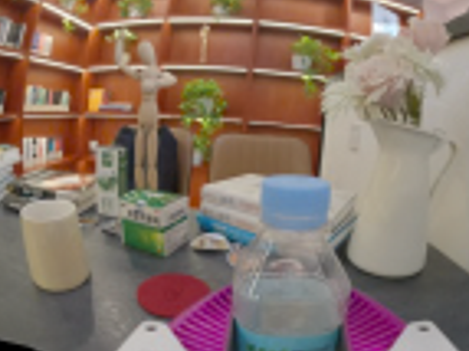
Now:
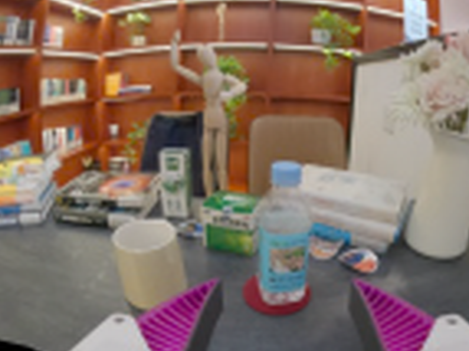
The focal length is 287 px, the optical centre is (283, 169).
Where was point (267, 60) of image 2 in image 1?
[246, 85]
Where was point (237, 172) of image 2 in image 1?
hidden
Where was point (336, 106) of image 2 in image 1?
[313, 134]
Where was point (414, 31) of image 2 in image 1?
hidden
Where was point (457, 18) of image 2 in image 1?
hidden
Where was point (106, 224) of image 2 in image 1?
hidden
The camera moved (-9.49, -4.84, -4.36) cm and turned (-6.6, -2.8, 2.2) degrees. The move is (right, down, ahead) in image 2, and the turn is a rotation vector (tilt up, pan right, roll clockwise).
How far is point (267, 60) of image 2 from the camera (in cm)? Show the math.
Match in image 1: (246, 85)
Lens distortion: too large to triangulate
Estimated depth ≈ 239.0 cm
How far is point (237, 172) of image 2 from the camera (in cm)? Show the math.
Match in image 1: hidden, so can't triangulate
Estimated depth ≈ 263.2 cm
